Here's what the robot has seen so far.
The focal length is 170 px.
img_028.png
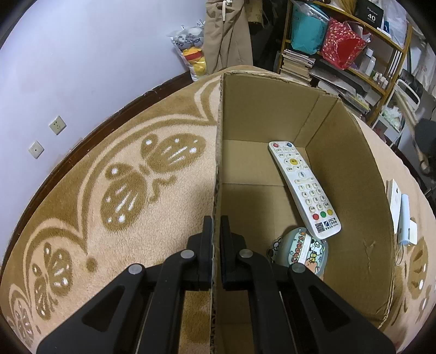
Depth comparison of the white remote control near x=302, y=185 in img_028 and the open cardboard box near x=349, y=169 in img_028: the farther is the white remote control.
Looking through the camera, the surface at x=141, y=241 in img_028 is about 183 mm away.
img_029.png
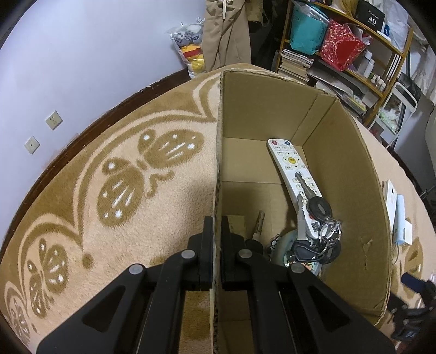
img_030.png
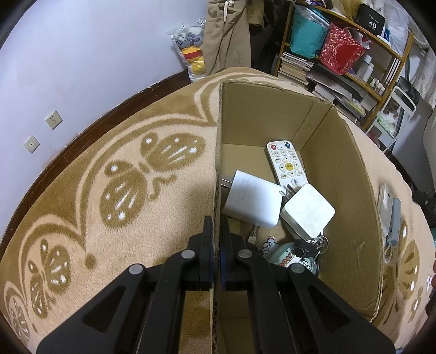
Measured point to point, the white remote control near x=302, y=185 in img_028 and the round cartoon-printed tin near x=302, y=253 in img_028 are 77 mm apart.
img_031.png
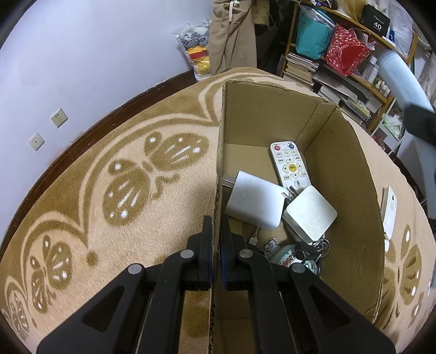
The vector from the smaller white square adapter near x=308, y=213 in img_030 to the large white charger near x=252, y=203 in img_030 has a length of 63 mm.
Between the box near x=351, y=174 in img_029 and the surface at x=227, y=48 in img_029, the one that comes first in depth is the box near x=351, y=174 in img_029.
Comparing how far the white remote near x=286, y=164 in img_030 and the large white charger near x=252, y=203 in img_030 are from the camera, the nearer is the large white charger.
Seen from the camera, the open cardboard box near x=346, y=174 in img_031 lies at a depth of 142 mm.
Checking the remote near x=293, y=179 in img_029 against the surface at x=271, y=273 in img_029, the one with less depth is the surface at x=271, y=273 in img_029.
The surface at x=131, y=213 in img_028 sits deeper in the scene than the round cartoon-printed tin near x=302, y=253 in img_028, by 63 mm.
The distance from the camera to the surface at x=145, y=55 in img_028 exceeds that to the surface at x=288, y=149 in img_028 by 546 mm.
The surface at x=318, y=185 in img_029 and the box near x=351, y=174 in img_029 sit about 66 mm from each other.
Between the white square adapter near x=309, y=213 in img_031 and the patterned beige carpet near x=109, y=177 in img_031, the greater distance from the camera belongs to the patterned beige carpet.
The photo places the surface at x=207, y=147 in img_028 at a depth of 253 mm.
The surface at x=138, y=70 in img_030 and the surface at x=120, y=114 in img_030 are 311 mm apart.
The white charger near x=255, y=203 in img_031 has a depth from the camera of 173 mm.
